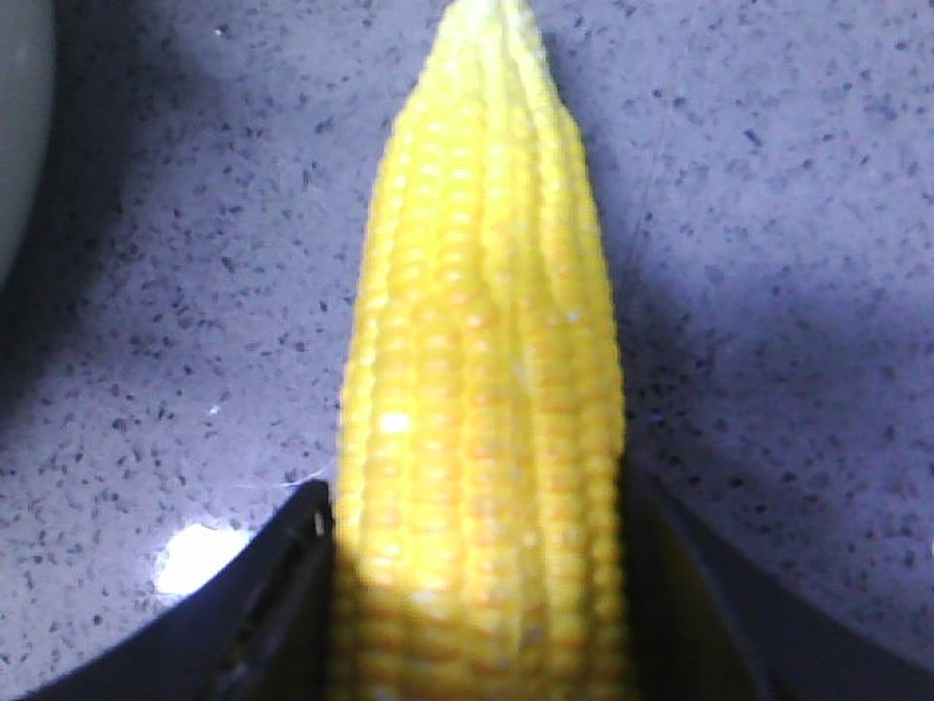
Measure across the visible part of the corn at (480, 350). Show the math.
Actual size ≈ 3.9 cm
Edge pixels: (350, 350), (616, 350)
Size in pixels = 616 - 350 = 266 px
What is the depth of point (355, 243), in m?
0.160
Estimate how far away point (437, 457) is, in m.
0.090
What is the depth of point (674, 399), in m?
0.143
